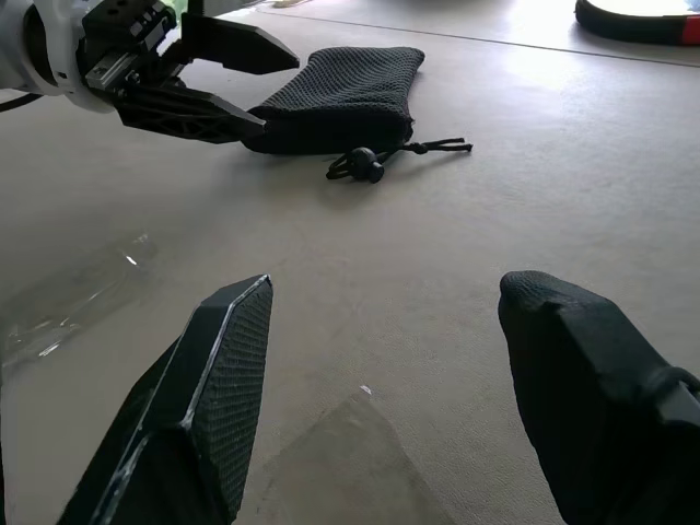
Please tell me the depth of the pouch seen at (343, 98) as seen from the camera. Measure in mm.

278 mm

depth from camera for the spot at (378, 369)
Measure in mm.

151 mm

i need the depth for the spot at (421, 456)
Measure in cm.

12.7 cm

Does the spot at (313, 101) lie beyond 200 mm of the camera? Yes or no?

yes

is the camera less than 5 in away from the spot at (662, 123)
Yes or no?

no

